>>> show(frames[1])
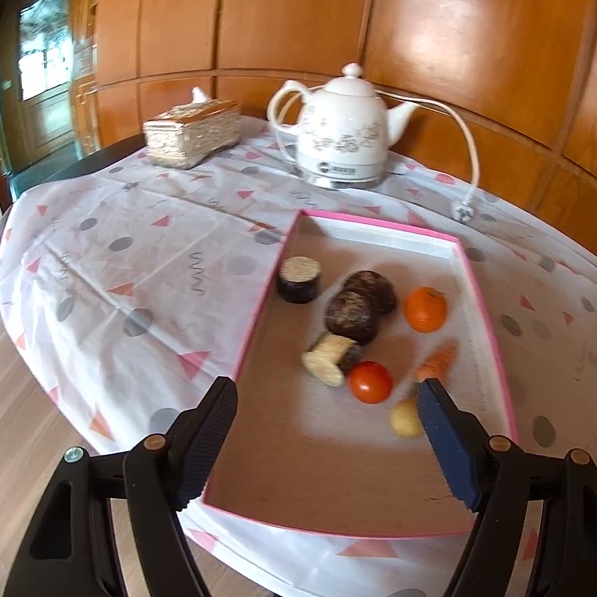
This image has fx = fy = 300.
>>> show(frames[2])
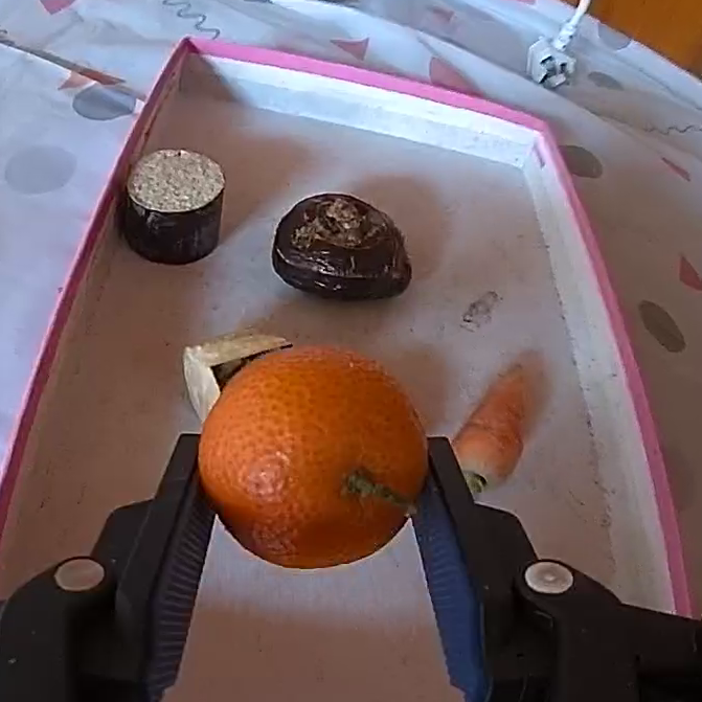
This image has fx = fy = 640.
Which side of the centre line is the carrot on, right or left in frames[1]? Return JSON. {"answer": "right"}
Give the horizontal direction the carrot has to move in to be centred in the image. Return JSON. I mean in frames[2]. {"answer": "left"}
